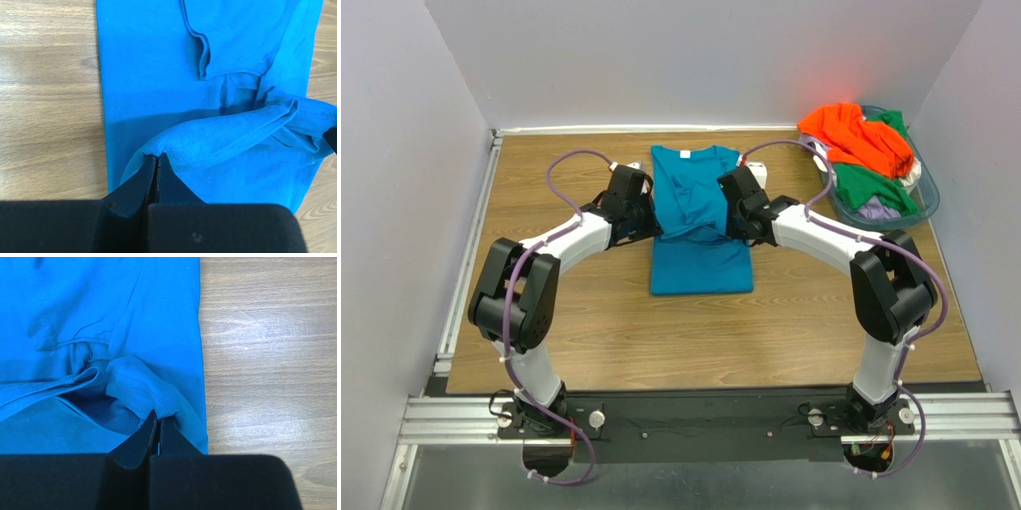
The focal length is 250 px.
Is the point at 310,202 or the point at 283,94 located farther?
the point at 310,202

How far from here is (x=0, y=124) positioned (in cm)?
15.9

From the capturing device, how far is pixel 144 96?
0.640ft

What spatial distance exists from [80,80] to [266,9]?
0.18 meters

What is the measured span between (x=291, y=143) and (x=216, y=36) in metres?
0.12

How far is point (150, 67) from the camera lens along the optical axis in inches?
7.57

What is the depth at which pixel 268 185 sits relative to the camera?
270 mm

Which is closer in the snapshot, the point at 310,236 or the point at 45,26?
the point at 45,26

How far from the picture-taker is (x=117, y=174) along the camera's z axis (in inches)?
7.85

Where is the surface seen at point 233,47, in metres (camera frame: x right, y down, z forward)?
(0.056, -0.069, 0.216)

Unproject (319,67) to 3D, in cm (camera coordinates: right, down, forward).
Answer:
(17.9, -6.9, 28.8)

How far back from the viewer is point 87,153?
0.19 m

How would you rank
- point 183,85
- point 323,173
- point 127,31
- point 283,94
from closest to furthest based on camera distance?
point 127,31, point 183,85, point 283,94, point 323,173

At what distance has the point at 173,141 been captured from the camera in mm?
154

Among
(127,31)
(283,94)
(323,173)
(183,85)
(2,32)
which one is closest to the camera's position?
(2,32)

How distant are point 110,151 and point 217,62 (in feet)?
0.38

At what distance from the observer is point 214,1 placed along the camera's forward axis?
202 millimetres

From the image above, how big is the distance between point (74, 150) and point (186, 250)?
170 mm

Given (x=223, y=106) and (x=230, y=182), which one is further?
(x=230, y=182)

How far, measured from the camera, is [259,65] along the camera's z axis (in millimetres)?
230

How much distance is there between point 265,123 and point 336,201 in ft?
0.94

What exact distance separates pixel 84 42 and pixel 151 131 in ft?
0.27

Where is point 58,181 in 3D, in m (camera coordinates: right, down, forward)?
(-0.082, 0.041, 0.183)
